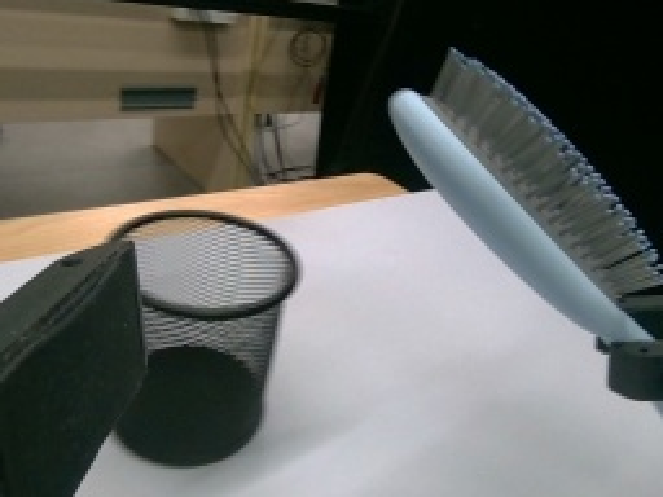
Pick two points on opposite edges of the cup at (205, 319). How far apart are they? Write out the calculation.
Real size ≈ 12.3 cm
Edge pixels: (204, 213), (207, 461)
Apparent size = sqrt((207 - 204)^2 + (461 - 213)^2) = 248 px
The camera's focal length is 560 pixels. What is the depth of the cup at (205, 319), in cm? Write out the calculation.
Depth = focal length * real size / apparent size = 560 * 12.3 / 248 = 27.8 cm
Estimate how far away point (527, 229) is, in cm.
18.2
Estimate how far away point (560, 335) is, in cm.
44.6
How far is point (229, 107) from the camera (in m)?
1.641
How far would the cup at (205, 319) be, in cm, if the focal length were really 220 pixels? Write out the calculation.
Depth = focal length * real size / apparent size = 220 * 12.3 / 248 = 10.9 cm
